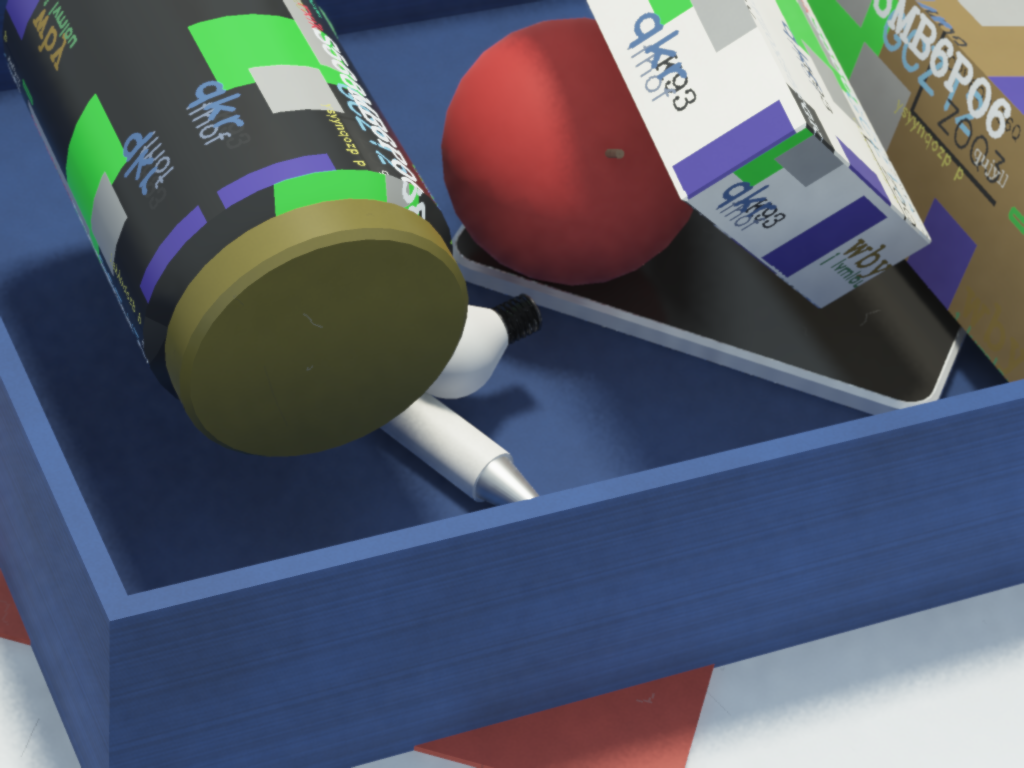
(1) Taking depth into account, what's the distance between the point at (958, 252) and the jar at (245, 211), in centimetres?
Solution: 24.4 centimeters
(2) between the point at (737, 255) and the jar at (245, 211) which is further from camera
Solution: the point at (737, 255)
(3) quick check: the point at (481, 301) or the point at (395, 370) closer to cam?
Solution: the point at (395, 370)
